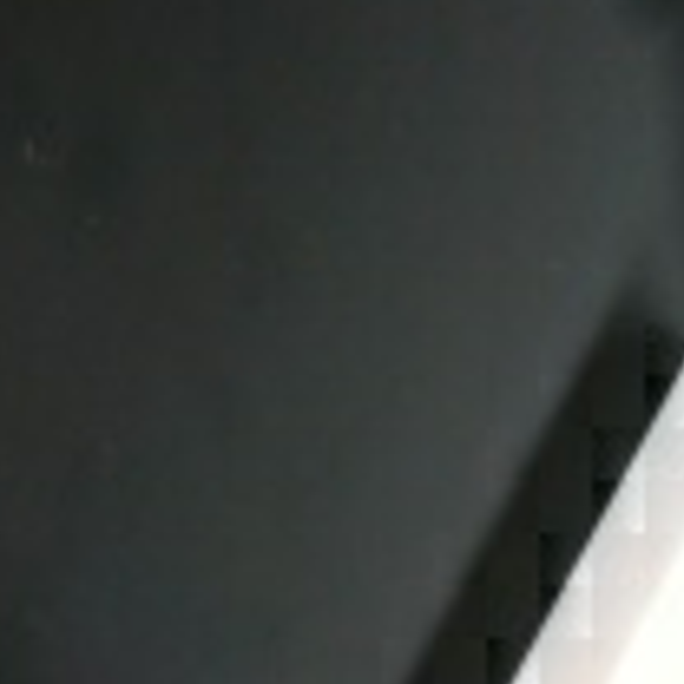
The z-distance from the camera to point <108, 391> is 22.2 centimeters.
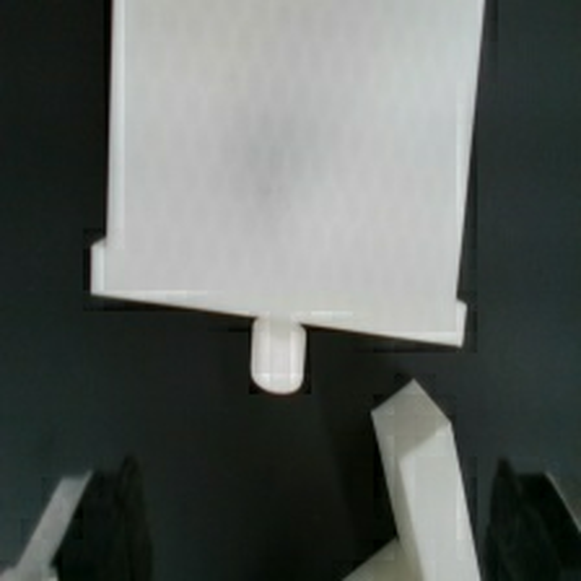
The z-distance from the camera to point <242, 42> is 11.8 centimeters.
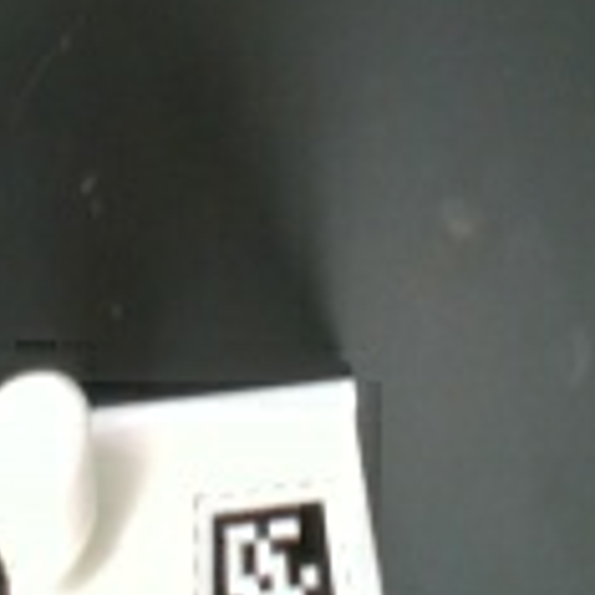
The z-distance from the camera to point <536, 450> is 17.5 centimeters.
